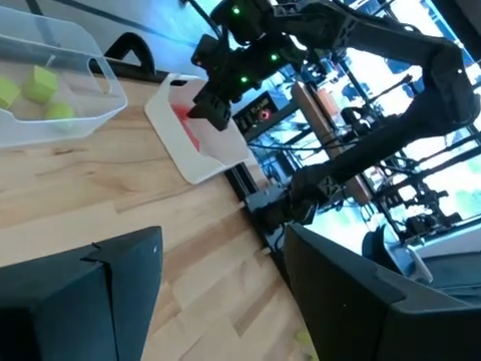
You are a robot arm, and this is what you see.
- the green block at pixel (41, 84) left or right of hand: left
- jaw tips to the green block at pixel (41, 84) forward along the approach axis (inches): 12.9
